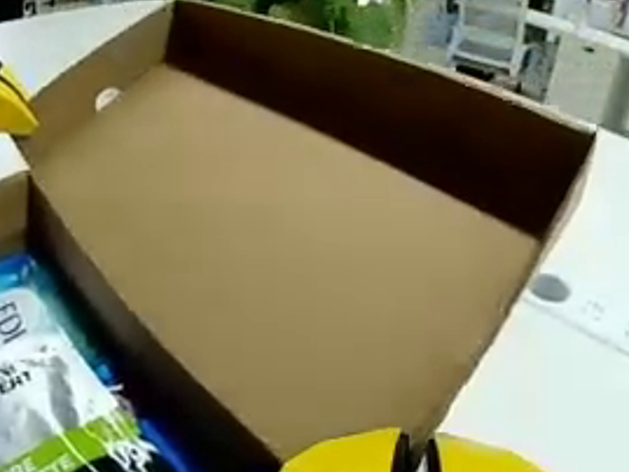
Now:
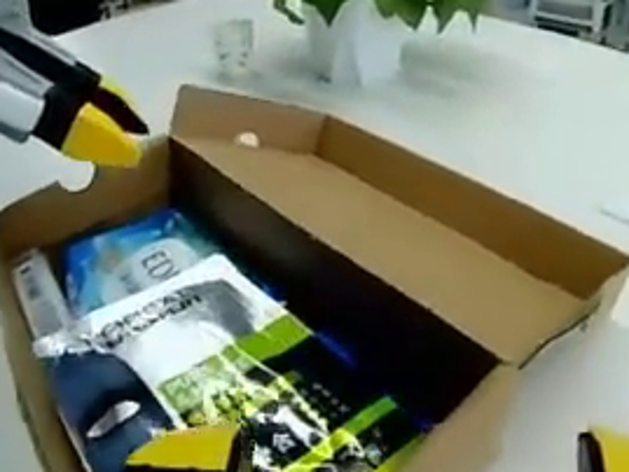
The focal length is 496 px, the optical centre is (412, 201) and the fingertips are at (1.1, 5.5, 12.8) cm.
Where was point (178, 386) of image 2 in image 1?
out of view
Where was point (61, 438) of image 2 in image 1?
out of view
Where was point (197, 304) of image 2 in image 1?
[27, 384]
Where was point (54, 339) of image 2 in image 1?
out of view
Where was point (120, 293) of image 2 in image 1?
out of view
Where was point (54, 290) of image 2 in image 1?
out of view
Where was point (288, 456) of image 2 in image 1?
out of view
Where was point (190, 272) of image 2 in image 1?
[30, 339]
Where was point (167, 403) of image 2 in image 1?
out of view
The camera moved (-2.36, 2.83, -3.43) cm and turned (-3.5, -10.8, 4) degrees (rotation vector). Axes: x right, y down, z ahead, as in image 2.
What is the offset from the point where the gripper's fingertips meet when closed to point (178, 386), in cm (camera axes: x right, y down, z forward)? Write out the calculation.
Same point in image 1: out of view, so can't triangulate
Estimated depth: about 17.7 cm
Right of the camera: about -9.6 cm
Down from the camera: about 7.6 cm
From the fingertips = (right, down, depth) - fingertips = (-9.6, 7.6, 17.7) - (1.1, 5.5, 12.8) = (-10.7, 2.1, 4.9) cm
Would closing now pinch that exact spot? no
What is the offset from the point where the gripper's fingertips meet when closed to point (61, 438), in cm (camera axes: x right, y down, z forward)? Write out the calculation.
Same point in image 1: out of view, so can't triangulate
Estimated depth: about 14.4 cm
Right of the camera: about -14.0 cm
Down from the camera: about 9.4 cm
From the fingertips = (right, down, depth) - fingertips = (-14.0, 9.4, 14.4) - (1.1, 5.5, 12.8) = (-15.1, 3.9, 1.6) cm
Would closing now pinch that exact spot? no
